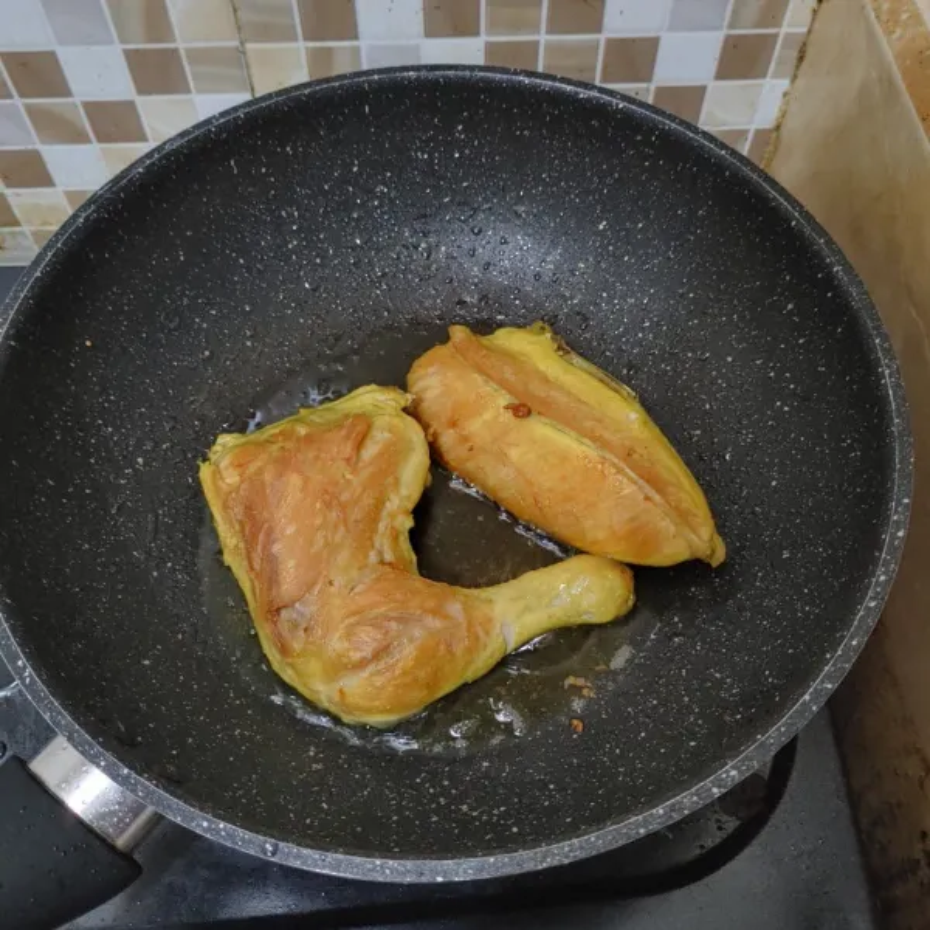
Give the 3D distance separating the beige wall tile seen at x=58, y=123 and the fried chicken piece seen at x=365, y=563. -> 25.5cm
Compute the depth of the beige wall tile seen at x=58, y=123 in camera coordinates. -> It's 65.1cm away.
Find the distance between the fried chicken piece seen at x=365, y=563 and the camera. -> 56.9cm or so.
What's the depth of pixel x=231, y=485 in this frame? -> I'd say 58.0cm.
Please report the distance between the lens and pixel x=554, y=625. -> Looks like 58.3cm.
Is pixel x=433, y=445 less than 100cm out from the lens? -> Yes.
